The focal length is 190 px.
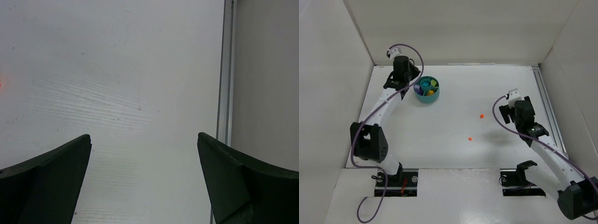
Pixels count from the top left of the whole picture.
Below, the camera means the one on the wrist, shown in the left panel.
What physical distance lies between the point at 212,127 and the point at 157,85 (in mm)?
150

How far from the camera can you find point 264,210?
0.064 metres

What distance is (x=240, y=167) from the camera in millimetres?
79

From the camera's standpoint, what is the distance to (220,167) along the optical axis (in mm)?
100

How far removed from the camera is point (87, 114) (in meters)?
0.272

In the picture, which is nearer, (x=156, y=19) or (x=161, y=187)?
(x=161, y=187)

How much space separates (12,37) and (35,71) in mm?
51

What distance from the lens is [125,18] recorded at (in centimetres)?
31.9

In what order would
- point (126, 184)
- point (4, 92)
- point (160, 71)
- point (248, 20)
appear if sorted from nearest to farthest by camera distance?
point (4, 92), point (126, 184), point (160, 71), point (248, 20)

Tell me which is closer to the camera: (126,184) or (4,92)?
(4,92)

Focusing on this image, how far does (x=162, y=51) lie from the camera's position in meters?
0.346

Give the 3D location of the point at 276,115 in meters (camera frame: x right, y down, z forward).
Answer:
(0.255, 0.004, 0.369)

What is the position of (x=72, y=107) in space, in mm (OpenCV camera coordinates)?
(-112, -9, 264)

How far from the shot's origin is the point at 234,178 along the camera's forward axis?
0.274 feet

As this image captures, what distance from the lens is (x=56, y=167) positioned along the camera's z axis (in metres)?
0.095

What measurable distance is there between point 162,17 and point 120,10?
0.086 m

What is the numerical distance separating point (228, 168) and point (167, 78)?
272 millimetres
